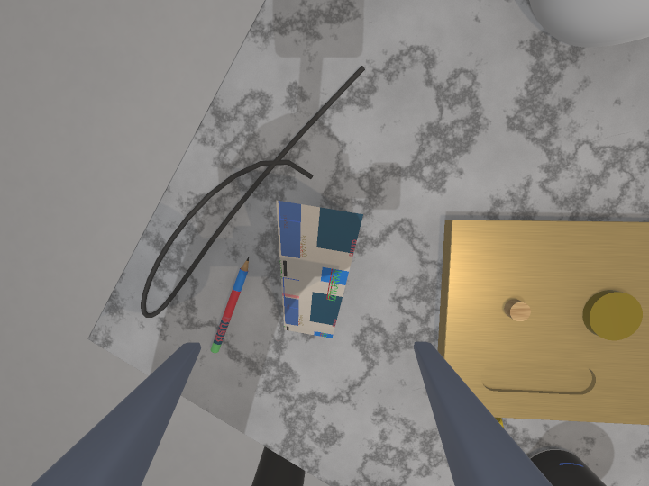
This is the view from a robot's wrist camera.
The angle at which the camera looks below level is 83 deg.
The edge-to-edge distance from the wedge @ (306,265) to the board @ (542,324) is 0.086 m.
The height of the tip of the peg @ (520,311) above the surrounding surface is 0.009 m.
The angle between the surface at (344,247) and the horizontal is 42 deg.
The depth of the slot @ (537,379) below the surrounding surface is 0.004 m.
